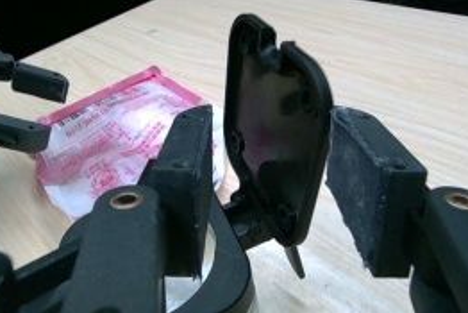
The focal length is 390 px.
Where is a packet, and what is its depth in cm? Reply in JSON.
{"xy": [109, 129], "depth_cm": 33.2}
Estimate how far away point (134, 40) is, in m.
0.546
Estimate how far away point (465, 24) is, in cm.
46.1
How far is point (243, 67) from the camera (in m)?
0.162
